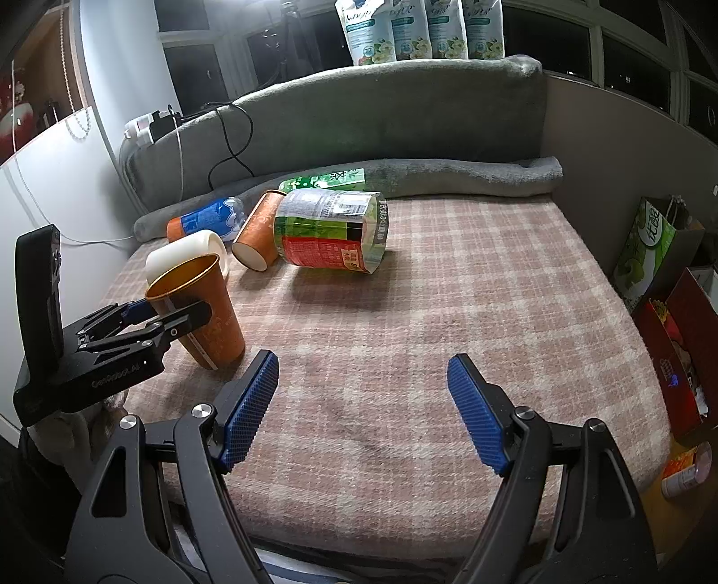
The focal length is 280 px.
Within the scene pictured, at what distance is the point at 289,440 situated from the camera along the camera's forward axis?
16.8cm

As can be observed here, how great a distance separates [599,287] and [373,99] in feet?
1.200

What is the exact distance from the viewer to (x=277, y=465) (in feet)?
0.508

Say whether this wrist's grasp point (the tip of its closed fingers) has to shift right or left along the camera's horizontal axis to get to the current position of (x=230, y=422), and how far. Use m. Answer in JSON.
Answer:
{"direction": "left", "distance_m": 0.040}

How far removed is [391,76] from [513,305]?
0.327 m

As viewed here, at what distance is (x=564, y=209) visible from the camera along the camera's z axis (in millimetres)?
384

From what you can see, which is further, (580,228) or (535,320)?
(580,228)

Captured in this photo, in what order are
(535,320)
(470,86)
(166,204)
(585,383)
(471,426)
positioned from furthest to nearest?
(166,204)
(470,86)
(535,320)
(585,383)
(471,426)

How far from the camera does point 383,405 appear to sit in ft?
0.585

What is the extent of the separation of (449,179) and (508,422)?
0.339 metres

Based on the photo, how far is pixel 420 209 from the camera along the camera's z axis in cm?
35.0

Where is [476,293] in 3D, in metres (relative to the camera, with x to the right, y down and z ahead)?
(0.104, 0.008, 0.235)

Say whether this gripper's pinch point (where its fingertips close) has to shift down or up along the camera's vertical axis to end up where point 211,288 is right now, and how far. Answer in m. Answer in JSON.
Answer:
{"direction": "up", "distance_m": 0.034}

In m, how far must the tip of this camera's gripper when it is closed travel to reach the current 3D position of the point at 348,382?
0.076

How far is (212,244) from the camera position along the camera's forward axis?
0.291m

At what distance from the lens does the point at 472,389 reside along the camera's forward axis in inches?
3.44

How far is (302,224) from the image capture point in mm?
243

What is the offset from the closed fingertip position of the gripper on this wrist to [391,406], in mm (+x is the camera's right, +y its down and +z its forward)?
(20, 47, 48)

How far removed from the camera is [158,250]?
0.276 m

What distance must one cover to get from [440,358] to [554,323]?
10.7 centimetres

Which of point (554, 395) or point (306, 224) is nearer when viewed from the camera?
point (554, 395)

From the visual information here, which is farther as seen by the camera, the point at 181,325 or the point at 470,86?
the point at 470,86

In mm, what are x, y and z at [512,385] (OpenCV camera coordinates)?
(108, 72, 166)

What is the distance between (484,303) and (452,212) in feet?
0.502

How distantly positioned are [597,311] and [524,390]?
115 mm

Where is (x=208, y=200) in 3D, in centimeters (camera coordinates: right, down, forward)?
(-28.0, -15.5, 43.8)

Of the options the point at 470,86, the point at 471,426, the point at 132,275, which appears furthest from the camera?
the point at 132,275
